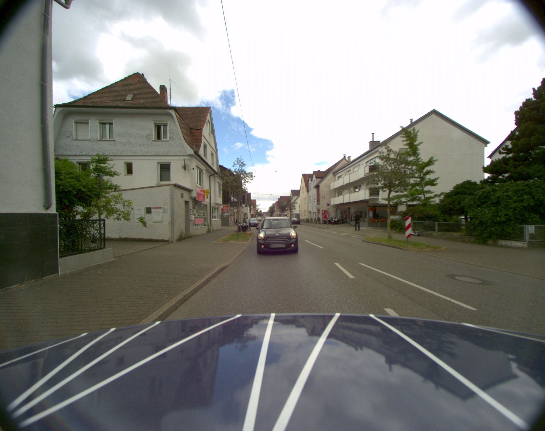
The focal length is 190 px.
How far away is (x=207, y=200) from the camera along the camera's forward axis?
60.1ft

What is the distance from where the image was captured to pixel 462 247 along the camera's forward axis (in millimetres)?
9051

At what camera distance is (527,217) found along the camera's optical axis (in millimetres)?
8099

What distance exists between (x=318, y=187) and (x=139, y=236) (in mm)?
31580

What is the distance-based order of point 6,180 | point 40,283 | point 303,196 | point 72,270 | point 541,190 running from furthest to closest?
point 303,196 > point 541,190 > point 72,270 > point 40,283 > point 6,180

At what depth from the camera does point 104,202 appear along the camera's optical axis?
6.82 m

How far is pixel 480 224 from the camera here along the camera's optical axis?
30.3 feet

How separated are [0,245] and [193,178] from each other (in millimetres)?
10859

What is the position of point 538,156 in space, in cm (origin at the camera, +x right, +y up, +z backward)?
(1195, 276, -864)

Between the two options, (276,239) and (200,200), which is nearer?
(276,239)

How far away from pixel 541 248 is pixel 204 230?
63.9 ft

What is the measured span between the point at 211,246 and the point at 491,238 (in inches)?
540

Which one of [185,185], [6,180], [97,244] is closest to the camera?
[6,180]

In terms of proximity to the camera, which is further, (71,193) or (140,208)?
(140,208)

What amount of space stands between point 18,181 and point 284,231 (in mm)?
7741

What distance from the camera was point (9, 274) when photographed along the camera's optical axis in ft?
12.8

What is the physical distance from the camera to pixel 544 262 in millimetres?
6147

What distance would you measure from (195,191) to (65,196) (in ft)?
29.3

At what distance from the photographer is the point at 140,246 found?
10626 millimetres

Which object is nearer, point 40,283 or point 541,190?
point 40,283

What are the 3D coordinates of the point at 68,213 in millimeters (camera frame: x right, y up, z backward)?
(-6458, 124, -6038)

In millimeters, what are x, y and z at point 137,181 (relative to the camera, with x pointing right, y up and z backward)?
(-9674, 2549, -13599)

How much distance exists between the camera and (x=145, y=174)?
1362 cm
